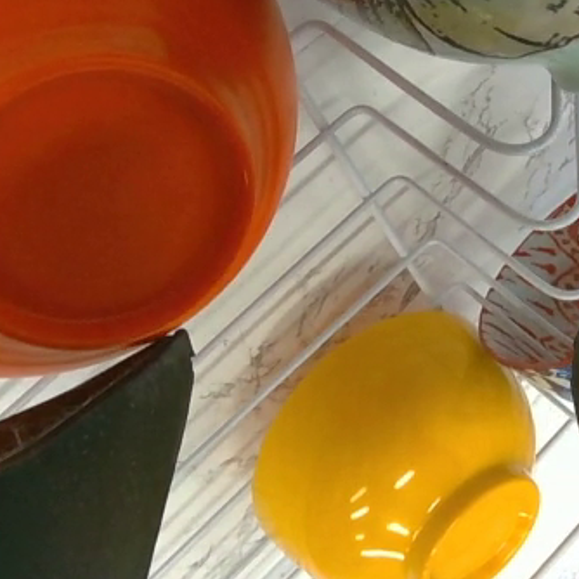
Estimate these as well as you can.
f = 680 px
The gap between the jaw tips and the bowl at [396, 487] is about 3.1 inches.
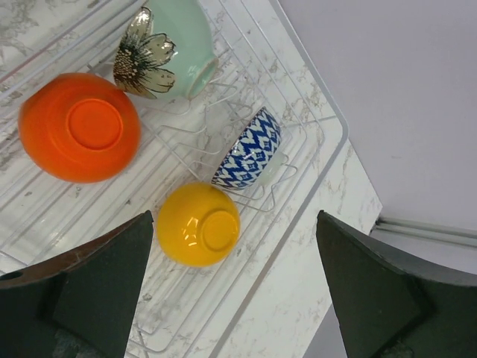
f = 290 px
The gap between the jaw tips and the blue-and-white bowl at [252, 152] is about 7.0 inches.
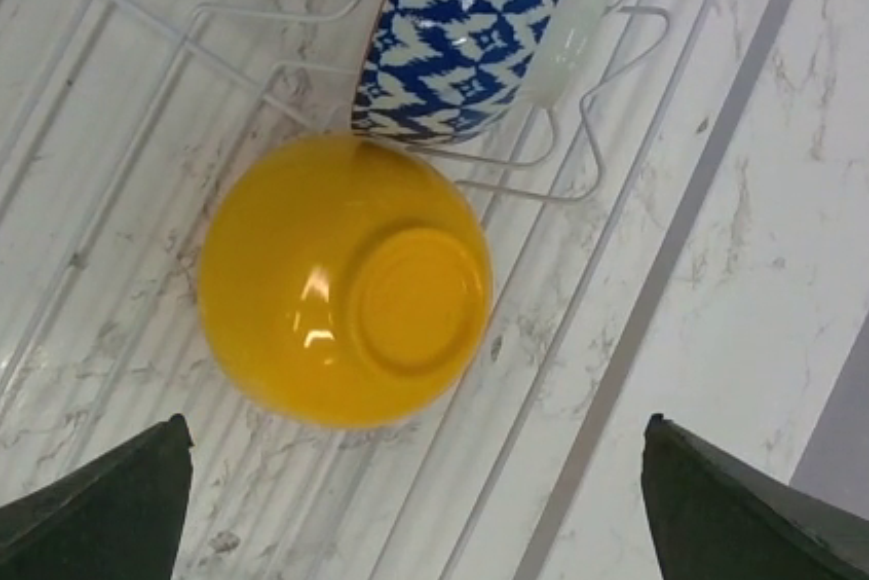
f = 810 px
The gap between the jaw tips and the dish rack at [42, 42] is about 8.0 inches.
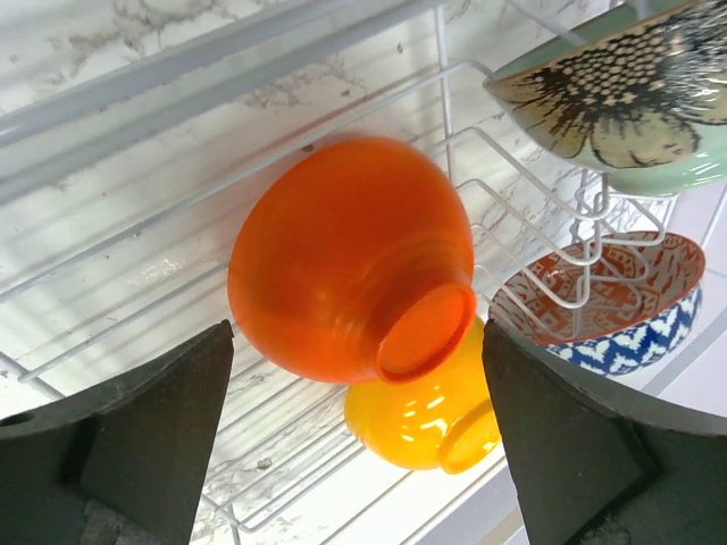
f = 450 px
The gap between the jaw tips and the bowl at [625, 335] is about 5.5 inches.
